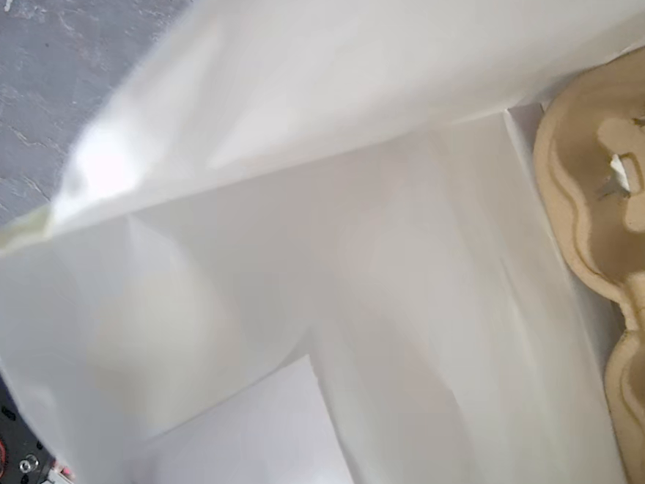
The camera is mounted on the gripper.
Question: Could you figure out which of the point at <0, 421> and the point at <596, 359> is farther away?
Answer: Of the point at <0, 421> and the point at <596, 359>, the more distant from the viewpoint is the point at <0, 421>.

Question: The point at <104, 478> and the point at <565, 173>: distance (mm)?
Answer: The vector from the point at <104, 478> to the point at <565, 173> has a length of 195 millimetres.

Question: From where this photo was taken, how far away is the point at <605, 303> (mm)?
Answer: The image puts the point at <605, 303> at a depth of 223 millimetres.

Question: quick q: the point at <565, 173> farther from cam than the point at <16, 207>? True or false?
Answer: False

